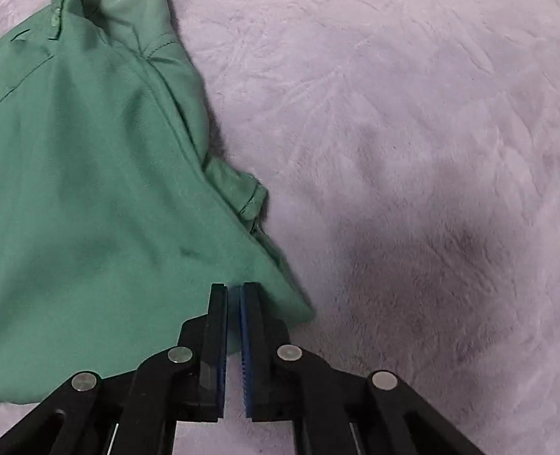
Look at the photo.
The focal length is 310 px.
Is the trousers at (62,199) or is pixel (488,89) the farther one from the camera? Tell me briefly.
The trousers at (62,199).
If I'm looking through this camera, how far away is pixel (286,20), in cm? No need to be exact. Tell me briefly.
Roughly 13 centimetres from the viewpoint.
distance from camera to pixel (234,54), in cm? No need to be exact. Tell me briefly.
About 13 centimetres from the camera.
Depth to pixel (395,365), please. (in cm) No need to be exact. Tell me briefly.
11 centimetres.
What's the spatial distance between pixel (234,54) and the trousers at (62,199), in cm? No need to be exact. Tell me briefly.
Around 11 centimetres, point to point.
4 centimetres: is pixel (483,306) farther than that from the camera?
Yes.
